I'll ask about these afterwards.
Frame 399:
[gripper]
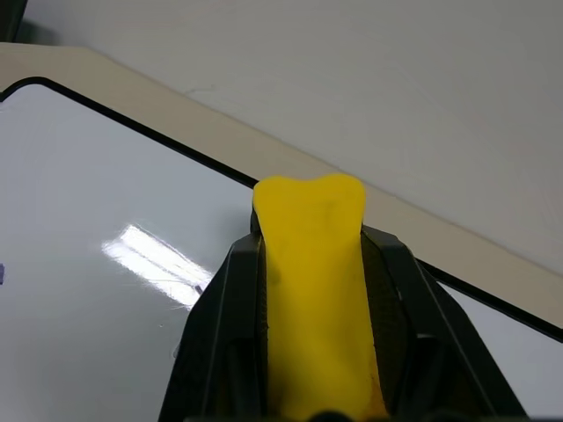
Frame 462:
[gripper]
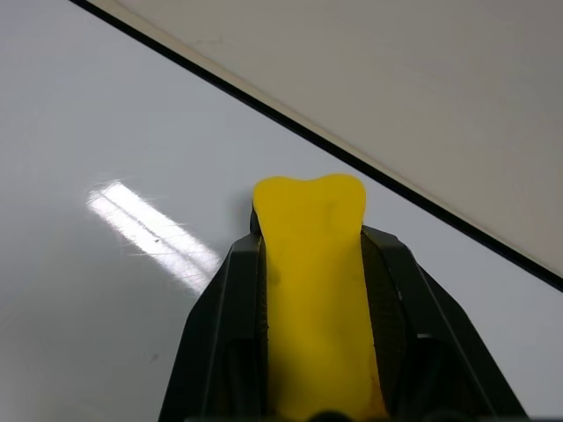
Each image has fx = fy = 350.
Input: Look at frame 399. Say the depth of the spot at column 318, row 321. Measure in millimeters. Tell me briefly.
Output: Roughly 85 mm from the viewpoint.
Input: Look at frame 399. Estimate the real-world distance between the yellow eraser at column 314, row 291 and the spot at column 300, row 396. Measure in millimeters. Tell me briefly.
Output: The distance is about 24 mm.
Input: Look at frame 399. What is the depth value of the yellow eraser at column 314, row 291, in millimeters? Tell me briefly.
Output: 89 mm from the camera.
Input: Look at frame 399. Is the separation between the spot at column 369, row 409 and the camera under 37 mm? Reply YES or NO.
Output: NO.
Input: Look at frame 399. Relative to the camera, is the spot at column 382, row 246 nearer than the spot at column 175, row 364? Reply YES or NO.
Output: NO.
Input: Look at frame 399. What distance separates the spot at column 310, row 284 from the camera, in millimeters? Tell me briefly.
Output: Its depth is about 90 mm.
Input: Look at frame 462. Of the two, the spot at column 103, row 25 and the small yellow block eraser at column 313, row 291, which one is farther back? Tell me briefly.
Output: The spot at column 103, row 25.
